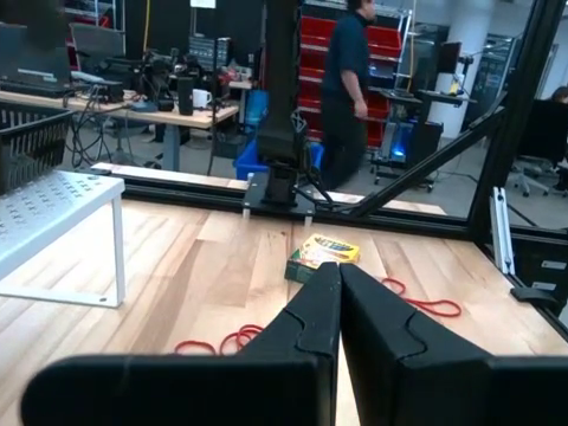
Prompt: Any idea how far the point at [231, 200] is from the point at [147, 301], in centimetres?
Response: Approximately 29.5 cm

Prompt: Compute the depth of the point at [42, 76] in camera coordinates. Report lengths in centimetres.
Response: Approximately 204.2 cm

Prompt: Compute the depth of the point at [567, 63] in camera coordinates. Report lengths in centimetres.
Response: Approximately 379.6 cm

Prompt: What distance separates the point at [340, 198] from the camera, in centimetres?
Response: Approximately 79.3 cm

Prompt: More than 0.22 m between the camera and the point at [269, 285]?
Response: Yes

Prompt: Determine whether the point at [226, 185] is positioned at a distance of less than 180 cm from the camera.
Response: Yes

